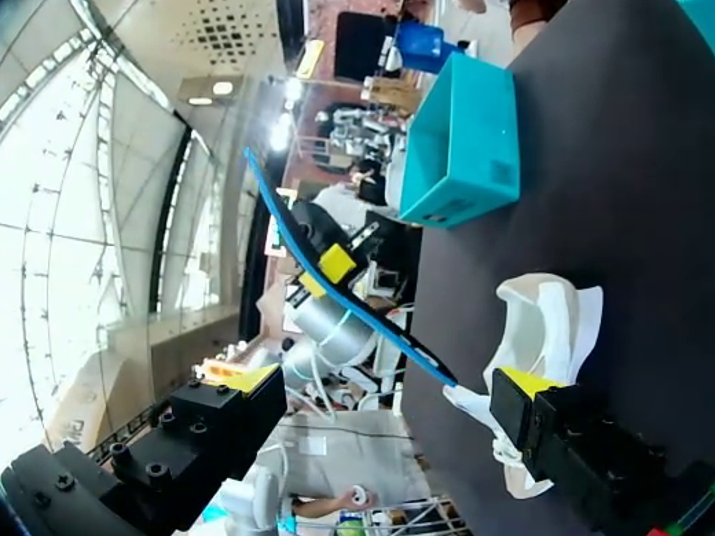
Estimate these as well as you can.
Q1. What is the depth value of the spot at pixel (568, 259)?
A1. 12.0 inches.

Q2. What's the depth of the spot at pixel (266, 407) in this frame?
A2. 3.6 inches.

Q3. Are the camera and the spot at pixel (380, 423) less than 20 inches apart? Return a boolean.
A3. False

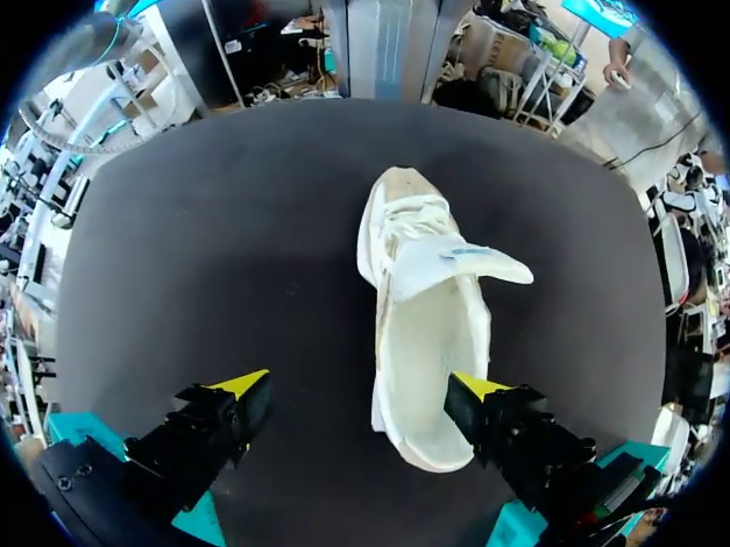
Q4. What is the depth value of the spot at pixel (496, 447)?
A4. 2.1 inches.

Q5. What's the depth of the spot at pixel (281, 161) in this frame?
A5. 12.4 inches.

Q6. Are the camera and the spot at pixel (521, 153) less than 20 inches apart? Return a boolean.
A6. True

